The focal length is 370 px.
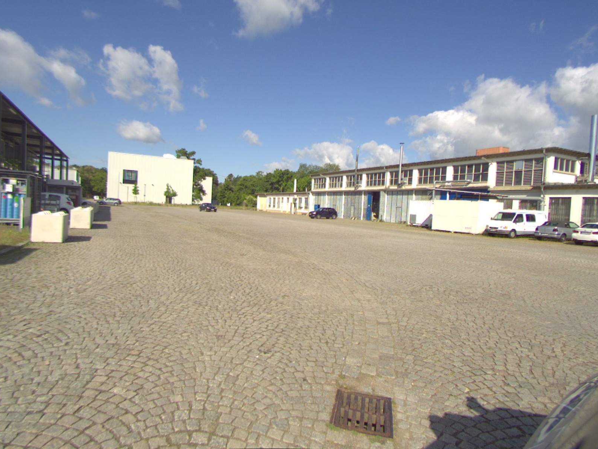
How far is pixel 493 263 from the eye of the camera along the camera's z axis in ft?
36.9

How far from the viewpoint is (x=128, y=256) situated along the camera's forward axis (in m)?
9.14

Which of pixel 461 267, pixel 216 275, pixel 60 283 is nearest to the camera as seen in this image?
pixel 60 283

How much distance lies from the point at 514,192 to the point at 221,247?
32.6m

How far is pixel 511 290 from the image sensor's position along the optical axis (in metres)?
7.32

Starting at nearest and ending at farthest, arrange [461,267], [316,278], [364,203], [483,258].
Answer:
1. [316,278]
2. [461,267]
3. [483,258]
4. [364,203]

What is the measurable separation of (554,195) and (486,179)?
714 centimetres

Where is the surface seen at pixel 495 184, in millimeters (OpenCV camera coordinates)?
(18973, -3767, 37430)

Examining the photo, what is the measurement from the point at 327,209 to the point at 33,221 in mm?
45196

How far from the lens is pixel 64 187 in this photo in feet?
116

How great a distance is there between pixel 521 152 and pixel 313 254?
31.4 m

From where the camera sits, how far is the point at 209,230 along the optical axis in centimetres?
2041

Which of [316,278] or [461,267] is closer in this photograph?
[316,278]

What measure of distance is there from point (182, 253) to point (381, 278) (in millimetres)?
5495

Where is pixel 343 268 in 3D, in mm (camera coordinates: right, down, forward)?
(1115, 1080, 9527)

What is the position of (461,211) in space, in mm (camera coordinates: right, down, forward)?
(13424, -1042, 31819)

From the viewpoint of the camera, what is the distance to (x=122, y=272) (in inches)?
272

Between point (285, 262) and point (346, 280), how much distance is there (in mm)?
2464

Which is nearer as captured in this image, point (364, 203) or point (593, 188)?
point (593, 188)

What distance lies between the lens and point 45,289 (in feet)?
17.6

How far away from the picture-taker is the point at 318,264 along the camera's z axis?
1002cm

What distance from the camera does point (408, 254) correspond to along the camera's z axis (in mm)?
12551

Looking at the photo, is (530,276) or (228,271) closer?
(228,271)
